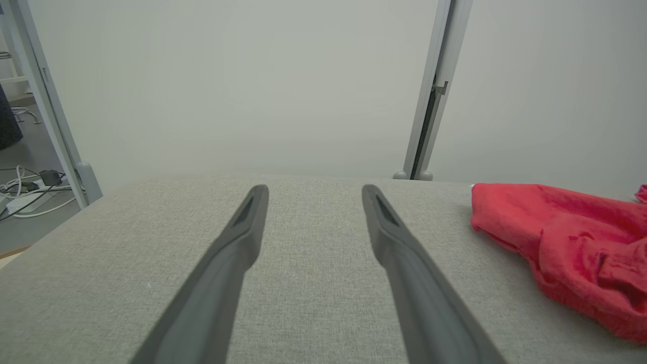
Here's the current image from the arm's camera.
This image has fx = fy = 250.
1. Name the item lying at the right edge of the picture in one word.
Cloth
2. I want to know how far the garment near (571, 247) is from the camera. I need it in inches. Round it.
8
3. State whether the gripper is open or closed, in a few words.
It is open.
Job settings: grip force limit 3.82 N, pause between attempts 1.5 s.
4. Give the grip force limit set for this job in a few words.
3.82 N
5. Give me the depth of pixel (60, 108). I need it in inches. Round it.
26
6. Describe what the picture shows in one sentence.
Two grey gripper fingers reach over a mostly empty grey surface with a crumpled red cloth on the right, pale panels behind it, and some cables at the far left.
